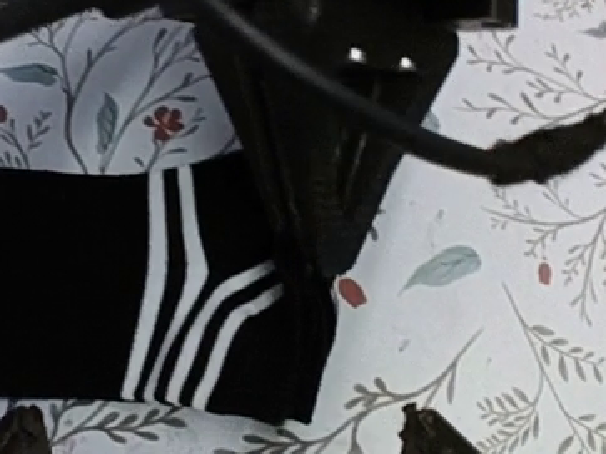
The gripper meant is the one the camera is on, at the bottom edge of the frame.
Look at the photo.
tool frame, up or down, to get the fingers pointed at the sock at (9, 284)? down
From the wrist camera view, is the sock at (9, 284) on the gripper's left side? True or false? true
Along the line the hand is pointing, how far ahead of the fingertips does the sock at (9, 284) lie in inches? ~2.8 inches
